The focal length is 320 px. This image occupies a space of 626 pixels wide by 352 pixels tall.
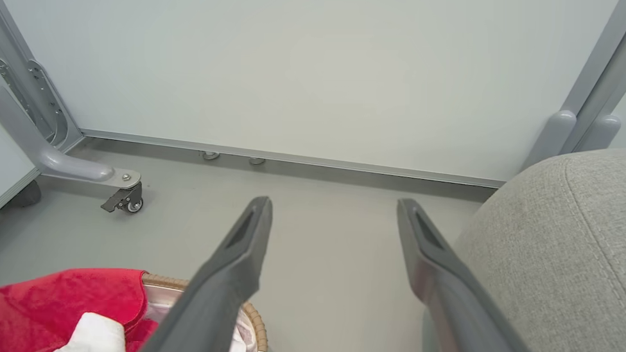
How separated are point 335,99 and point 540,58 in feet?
0.996

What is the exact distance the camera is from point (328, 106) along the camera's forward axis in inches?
21.58

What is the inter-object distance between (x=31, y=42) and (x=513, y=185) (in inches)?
32.16

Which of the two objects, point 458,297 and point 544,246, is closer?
point 458,297

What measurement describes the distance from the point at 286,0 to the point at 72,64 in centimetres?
44.8

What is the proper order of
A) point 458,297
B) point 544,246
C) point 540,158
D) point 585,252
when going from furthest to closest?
point 540,158 > point 544,246 > point 585,252 > point 458,297

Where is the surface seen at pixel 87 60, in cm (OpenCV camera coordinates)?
(-41.9, -21.5, 58.8)

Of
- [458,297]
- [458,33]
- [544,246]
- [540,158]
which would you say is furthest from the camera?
[540,158]

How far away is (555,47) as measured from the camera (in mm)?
414

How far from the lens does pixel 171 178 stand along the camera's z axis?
2.326ft

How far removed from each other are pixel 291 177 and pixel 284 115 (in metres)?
0.169

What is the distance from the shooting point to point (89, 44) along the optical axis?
563 millimetres

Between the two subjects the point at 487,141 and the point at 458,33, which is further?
the point at 487,141

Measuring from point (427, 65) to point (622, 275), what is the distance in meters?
0.374

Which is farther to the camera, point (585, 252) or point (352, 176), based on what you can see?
point (352, 176)

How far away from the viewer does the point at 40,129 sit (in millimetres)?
656

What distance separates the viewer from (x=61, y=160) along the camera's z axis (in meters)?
0.602

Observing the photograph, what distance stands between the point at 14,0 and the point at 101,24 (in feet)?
0.542

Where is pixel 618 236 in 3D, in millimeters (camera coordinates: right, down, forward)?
(189, 37, 182)

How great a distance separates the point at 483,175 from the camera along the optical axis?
57.6 cm

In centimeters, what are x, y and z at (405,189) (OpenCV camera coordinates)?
(19.9, 2.9, 66.8)

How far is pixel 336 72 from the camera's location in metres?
0.505

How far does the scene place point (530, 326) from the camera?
0.195 meters
